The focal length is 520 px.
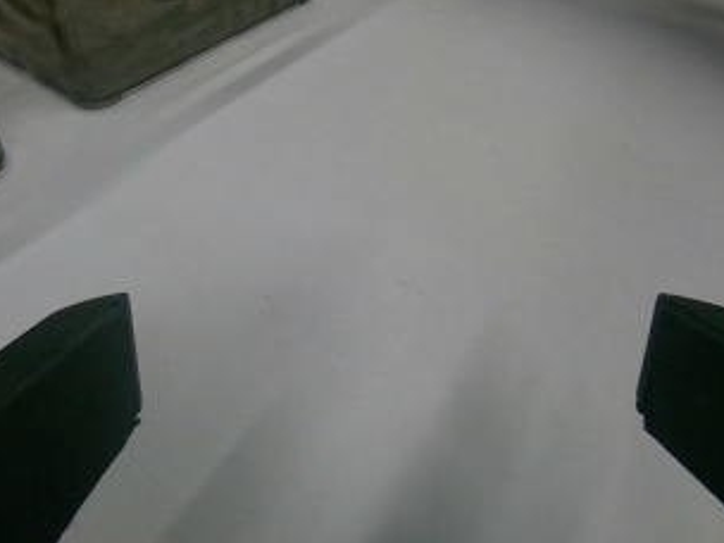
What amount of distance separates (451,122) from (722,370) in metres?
0.175

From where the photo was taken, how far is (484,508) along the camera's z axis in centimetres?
12.4

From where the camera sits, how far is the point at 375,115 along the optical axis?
8.70 inches

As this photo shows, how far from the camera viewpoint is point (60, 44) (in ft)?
0.569

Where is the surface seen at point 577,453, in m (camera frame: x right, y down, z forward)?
(0.057, 0.048, 0.137)

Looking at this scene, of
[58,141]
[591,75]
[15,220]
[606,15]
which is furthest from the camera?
[606,15]

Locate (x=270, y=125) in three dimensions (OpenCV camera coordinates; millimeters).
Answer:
(-37, -58, 205)

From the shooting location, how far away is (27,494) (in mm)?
57

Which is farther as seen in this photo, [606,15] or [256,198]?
[606,15]

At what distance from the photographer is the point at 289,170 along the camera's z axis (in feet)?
0.621

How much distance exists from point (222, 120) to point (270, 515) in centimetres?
14.8

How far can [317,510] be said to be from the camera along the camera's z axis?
118 millimetres

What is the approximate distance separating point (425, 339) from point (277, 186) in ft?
0.249

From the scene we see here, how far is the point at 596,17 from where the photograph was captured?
324 mm

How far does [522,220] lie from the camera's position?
19.3 cm

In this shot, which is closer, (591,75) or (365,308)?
(365,308)

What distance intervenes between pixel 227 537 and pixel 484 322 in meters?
0.093

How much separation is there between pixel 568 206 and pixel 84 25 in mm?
185

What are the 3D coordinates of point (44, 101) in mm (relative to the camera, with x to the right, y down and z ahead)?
(-121, -65, 192)

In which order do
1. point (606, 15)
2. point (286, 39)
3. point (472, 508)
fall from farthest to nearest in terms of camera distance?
point (606, 15)
point (286, 39)
point (472, 508)

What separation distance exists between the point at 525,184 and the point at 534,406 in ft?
0.316

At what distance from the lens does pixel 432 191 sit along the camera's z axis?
0.641 ft

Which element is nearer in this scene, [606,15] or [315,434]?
[315,434]
